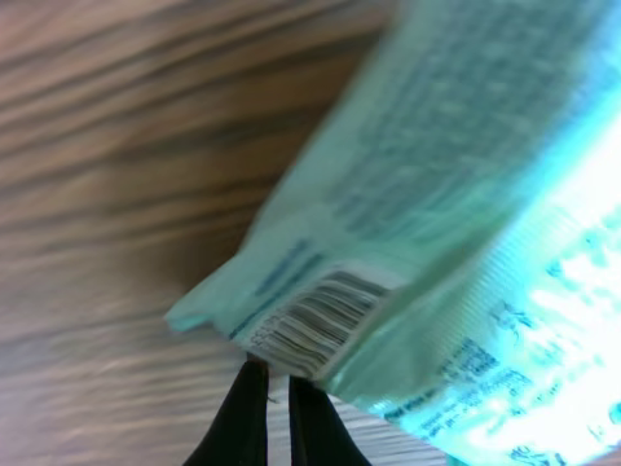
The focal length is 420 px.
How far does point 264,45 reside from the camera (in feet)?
0.236

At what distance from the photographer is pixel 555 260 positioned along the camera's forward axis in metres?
0.082

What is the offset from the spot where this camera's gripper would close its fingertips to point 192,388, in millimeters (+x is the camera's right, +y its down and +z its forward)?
(-25, 4, 8)

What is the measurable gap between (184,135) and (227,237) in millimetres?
22

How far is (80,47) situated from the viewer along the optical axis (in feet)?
0.239

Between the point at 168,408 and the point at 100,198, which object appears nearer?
the point at 100,198

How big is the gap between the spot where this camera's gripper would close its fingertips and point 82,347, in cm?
5.2

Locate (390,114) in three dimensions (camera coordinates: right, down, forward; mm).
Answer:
(14, -21, 75)

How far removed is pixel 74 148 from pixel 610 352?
0.117 meters

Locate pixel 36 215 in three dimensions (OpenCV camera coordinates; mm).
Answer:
(-58, -4, 86)

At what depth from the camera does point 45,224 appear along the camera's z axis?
0.284ft

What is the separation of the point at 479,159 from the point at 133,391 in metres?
0.096

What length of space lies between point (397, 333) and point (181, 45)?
0.069 metres

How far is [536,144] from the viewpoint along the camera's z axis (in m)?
0.074

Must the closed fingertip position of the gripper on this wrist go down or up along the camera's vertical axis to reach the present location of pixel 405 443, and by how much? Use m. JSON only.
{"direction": "down", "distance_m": 0.018}

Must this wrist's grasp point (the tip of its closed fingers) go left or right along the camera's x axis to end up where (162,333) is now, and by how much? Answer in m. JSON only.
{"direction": "left", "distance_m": 0.030}

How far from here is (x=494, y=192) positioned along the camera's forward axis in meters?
0.078

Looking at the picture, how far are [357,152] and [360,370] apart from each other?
0.046m

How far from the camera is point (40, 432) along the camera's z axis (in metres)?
0.111

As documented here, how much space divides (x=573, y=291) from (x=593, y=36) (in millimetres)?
46

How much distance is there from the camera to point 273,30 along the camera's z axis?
0.233 ft

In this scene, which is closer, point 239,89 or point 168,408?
point 239,89

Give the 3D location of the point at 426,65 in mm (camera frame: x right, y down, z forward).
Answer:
(20, -29, 72)

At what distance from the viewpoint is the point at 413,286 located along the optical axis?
8.5 centimetres

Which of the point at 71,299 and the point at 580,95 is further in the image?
the point at 71,299
